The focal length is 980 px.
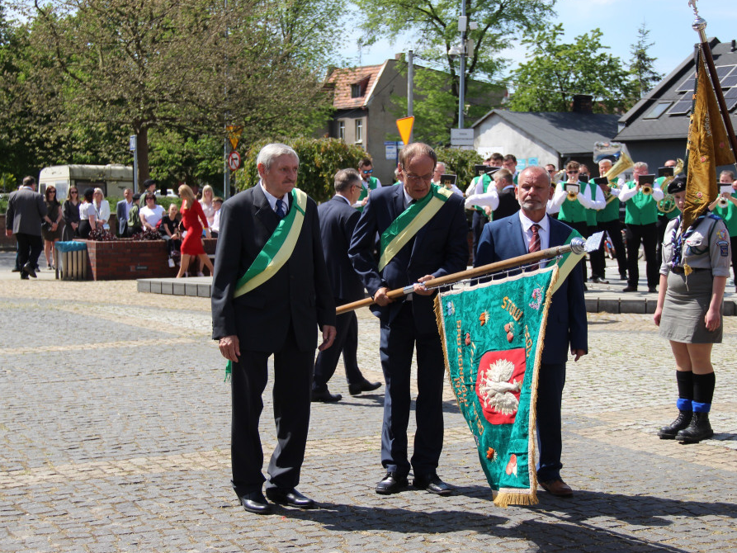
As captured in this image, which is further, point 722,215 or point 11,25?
point 11,25

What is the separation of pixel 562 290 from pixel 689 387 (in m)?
2.07

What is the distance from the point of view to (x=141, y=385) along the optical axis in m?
8.63

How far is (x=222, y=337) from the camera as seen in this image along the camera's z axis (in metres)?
5.07

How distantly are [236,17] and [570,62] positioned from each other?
37.9 m

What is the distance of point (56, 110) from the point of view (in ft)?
97.0

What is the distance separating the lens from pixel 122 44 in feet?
93.6

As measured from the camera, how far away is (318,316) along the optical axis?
17.8 ft

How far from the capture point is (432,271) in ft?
18.1

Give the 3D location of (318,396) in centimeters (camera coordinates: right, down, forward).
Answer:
(-42, 101, 824)

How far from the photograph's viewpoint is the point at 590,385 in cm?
879

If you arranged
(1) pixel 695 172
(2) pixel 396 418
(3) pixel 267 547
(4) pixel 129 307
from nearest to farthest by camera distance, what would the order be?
1. (3) pixel 267 547
2. (2) pixel 396 418
3. (1) pixel 695 172
4. (4) pixel 129 307

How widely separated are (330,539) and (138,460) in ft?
6.29

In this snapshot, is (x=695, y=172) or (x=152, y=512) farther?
(x=695, y=172)

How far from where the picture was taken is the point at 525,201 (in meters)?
5.40

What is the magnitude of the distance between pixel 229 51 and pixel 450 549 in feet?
89.8

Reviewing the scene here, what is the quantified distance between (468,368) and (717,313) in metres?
2.37

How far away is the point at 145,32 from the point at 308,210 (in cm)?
2494

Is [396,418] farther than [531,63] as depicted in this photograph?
No

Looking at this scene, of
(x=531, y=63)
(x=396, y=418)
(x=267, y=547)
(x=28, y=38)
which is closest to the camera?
(x=267, y=547)

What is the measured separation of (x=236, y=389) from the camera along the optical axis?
517 cm

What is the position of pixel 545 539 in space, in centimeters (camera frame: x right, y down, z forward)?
(84, 124, 466)

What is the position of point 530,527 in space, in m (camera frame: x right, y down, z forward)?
(0.80, 1.24, 4.85)
